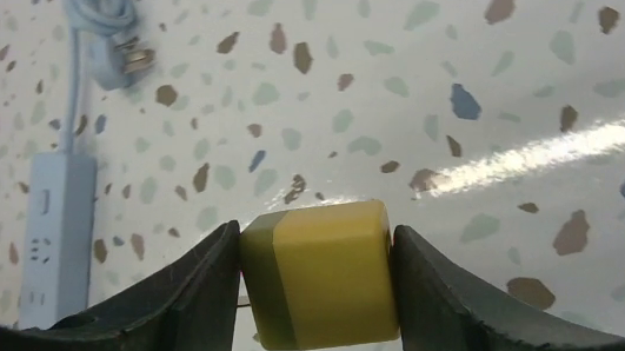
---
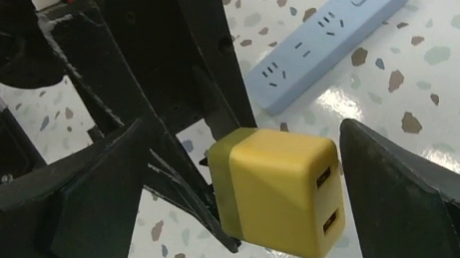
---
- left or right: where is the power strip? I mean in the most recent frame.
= right
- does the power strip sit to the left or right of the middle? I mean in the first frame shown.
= left
